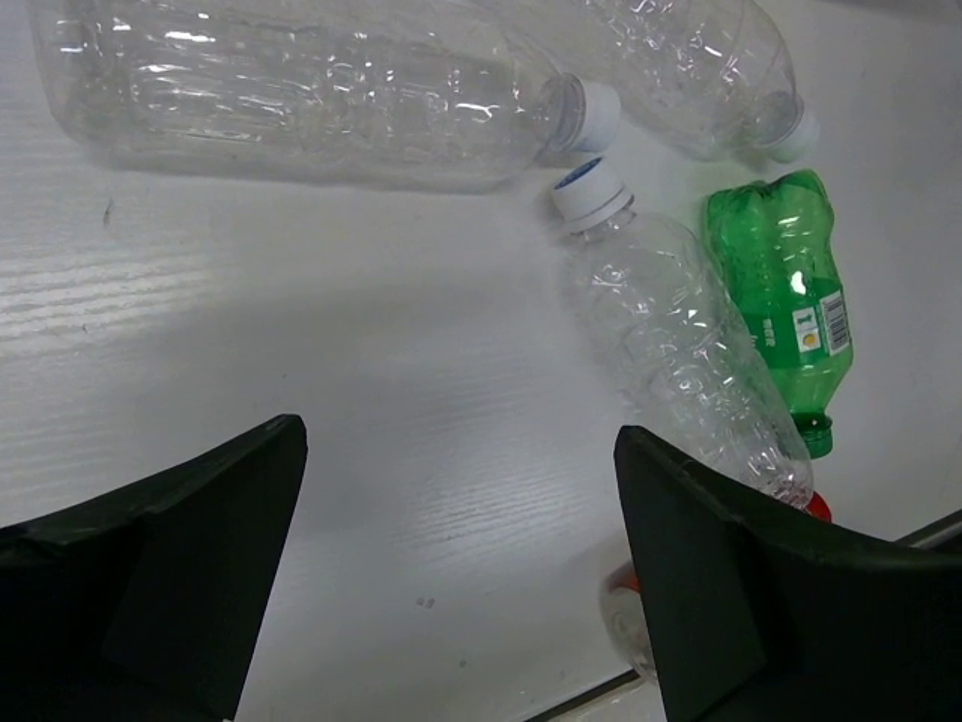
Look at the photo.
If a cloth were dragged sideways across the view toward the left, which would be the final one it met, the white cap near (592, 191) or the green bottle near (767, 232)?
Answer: the white cap
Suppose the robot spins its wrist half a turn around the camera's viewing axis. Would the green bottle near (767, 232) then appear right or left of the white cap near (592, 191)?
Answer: left
